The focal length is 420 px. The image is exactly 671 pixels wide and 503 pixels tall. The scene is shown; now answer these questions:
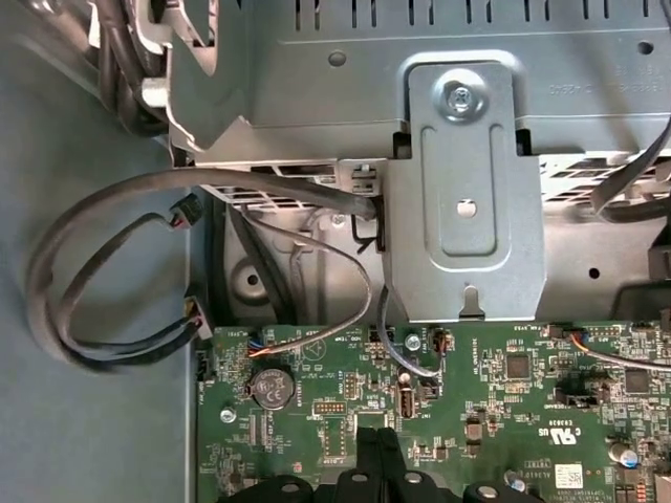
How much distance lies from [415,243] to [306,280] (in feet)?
0.35

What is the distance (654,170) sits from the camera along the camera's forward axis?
16.0 centimetres

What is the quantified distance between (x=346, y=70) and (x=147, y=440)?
160 millimetres

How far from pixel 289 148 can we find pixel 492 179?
6.6 cm

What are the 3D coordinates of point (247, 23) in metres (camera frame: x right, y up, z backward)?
(-0.028, 0.074, -0.130)

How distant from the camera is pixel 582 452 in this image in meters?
0.20

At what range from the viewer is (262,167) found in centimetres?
13.9

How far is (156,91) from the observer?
0.263ft

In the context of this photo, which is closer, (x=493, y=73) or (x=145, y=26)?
(x=145, y=26)

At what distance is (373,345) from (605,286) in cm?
12.9

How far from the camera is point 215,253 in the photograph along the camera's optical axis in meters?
0.23

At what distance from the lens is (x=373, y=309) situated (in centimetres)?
22.3

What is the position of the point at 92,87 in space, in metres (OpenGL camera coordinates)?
(-0.079, 0.055, -0.134)

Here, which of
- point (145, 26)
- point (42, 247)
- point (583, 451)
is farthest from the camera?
point (583, 451)

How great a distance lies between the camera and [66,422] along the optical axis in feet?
0.39

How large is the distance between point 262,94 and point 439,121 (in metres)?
0.06

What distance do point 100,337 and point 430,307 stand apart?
0.11 meters

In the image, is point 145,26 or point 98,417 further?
point 98,417

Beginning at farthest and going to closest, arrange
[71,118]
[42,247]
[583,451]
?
[583,451] → [71,118] → [42,247]

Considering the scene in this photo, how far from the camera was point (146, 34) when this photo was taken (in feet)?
0.26

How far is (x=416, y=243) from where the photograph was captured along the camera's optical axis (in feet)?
0.43

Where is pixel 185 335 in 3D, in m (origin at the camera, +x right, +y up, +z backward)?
(-0.063, -0.033, -0.172)

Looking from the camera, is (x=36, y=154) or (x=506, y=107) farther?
(x=506, y=107)
